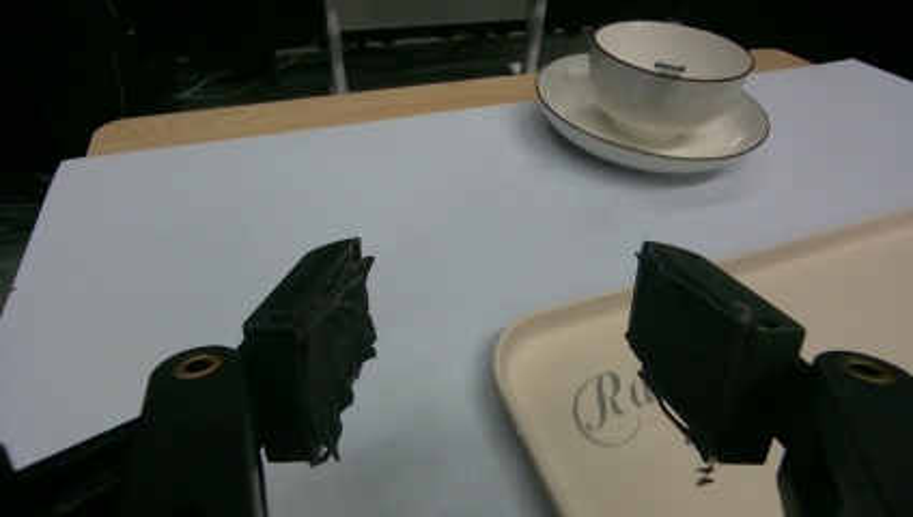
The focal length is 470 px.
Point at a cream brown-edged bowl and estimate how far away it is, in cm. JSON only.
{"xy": [670, 50], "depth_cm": 38.1}
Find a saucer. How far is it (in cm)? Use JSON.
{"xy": [720, 138], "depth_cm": 36.4}
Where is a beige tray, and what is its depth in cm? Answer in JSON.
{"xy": [616, 462], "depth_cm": 18.9}
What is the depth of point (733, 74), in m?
0.343
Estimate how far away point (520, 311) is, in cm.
24.8
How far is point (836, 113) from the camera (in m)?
0.446
